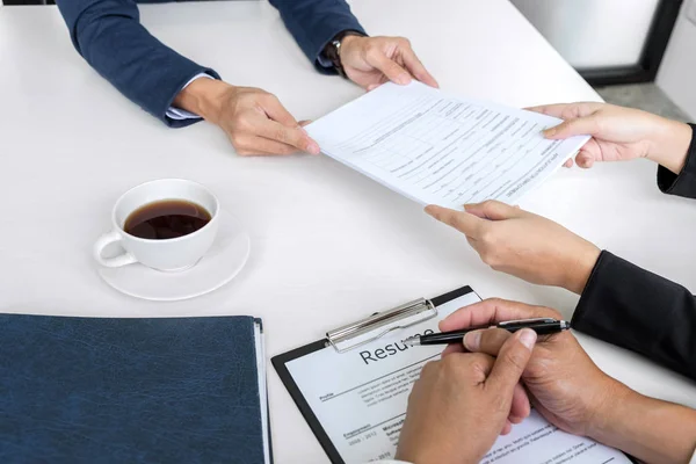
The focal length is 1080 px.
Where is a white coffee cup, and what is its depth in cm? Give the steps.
Location: (160, 247)
Endpoints: (94, 253), (218, 205)
Size in the image = sqrt((218 - 94)^2 + (253 - 205)^2) = 133 px
Actual size ≈ 12.8 cm
Distance from the camera = focal length * actual size / size in the image = 1080 * 12.8 / 133 = 103.9 cm
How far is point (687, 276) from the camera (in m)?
1.10
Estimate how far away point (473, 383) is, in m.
0.91
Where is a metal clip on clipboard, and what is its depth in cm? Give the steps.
Location: (381, 325)
Endpoints: (328, 343), (434, 305)
Size in the image = sqrt((434 - 328)^2 + (343 - 305)^2) = 113 px
Actual size ≈ 10.6 cm
Distance from the camera = focal length * actual size / size in the image = 1080 * 10.6 / 113 = 101.3 cm
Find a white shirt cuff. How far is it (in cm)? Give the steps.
Location: (181, 111)
Endpoints: (176, 120), (203, 73)
Size in the image = sqrt((203 - 176)^2 + (120 - 73)^2) = 54 px
Actual size ≈ 6.3 cm
Distance from the camera = focal length * actual size / size in the image = 1080 * 6.3 / 54 = 126.0 cm
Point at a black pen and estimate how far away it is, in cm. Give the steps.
Location: (506, 325)
Endpoints: (404, 341), (570, 323)
Size in the image = sqrt((570 - 404)^2 + (341 - 323)^2) = 167 px
Actual size ≈ 14.7 cm
Distance from the camera = focal length * actual size / size in the image = 1080 * 14.7 / 167 = 95.1 cm
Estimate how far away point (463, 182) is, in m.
1.12
